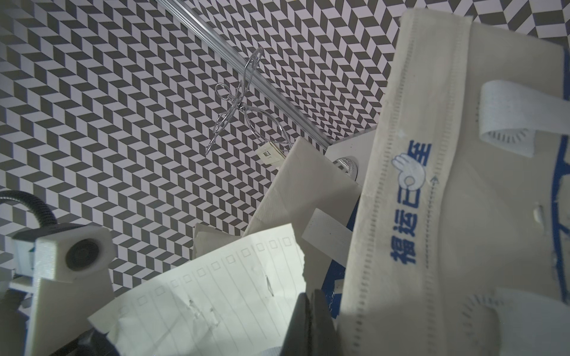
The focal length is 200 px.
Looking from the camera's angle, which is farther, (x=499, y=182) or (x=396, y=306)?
(x=499, y=182)

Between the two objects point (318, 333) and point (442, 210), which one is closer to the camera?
point (318, 333)

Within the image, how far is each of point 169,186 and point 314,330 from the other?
568 mm

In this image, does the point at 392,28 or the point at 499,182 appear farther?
the point at 392,28

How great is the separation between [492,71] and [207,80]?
2.071 ft

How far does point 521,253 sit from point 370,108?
1.735 feet

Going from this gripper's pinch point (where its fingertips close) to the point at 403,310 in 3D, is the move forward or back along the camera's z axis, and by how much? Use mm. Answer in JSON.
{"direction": "back", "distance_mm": 19}

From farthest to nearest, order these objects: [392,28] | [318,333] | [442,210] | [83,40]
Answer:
[83,40], [392,28], [442,210], [318,333]

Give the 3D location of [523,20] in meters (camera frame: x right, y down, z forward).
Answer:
(0.327, -0.217, 0.282)

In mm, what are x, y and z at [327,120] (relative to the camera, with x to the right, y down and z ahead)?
(117, -200, 684)

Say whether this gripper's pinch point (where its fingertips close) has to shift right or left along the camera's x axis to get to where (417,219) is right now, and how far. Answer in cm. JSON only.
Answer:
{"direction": "right", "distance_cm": 5.0}

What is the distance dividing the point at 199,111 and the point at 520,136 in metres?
0.63

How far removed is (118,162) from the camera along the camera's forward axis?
47.1 centimetres

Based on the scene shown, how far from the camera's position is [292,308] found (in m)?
0.13

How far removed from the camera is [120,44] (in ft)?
1.57

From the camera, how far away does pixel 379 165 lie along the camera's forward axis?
9.6 cm

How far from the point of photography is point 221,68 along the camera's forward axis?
0.60 metres

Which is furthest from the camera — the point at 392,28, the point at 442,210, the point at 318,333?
the point at 392,28

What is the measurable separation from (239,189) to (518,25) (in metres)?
0.65

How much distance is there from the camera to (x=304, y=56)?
19.85 inches

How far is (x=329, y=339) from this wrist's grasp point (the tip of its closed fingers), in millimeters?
32

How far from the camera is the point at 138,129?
0.49 m

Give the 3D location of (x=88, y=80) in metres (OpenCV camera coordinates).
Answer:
(-0.460, -0.215, 0.448)

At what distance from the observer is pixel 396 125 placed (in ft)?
0.34

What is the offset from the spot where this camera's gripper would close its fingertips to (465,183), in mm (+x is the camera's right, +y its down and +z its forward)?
(79, -51, 3)

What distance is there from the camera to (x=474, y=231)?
92mm

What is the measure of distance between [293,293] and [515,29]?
0.46 meters
